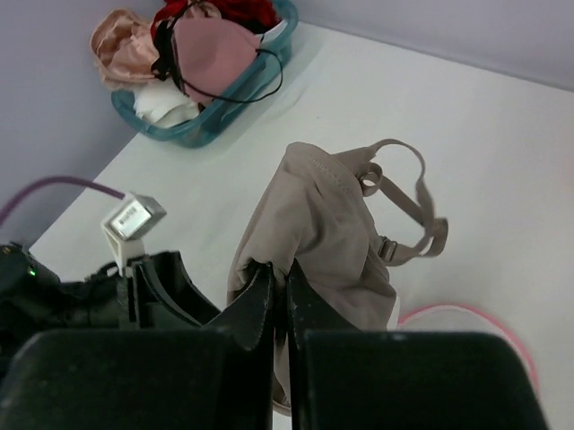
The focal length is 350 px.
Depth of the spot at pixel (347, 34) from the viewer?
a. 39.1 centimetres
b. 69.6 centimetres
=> b
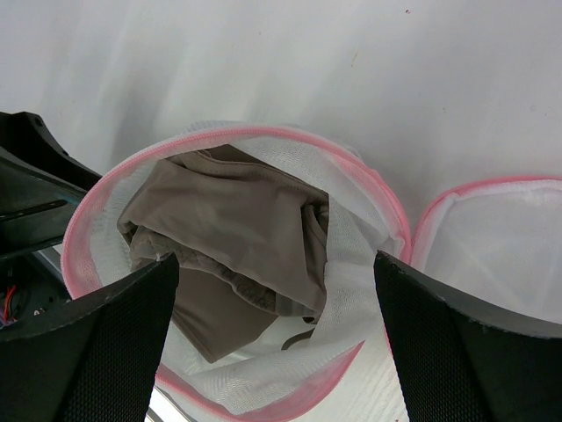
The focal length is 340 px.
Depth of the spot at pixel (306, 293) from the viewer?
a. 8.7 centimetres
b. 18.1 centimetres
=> b
